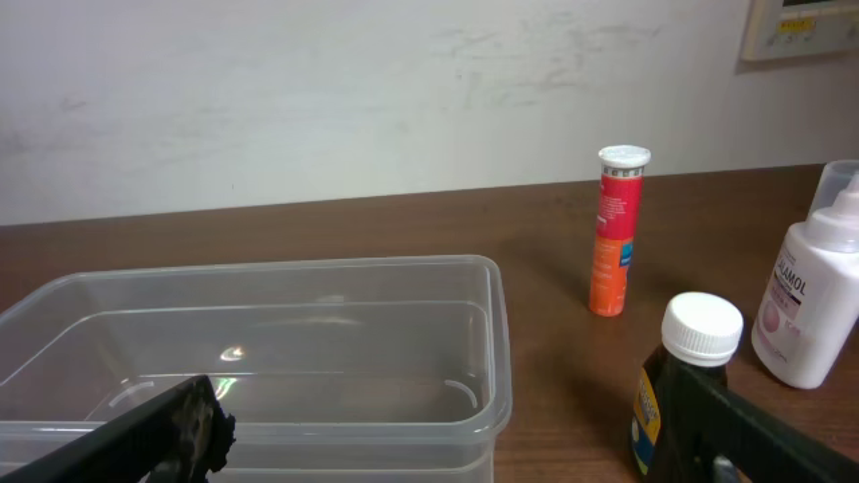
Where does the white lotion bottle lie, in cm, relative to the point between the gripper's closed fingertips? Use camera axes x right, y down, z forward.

(22.8, 0.5, 16.1)

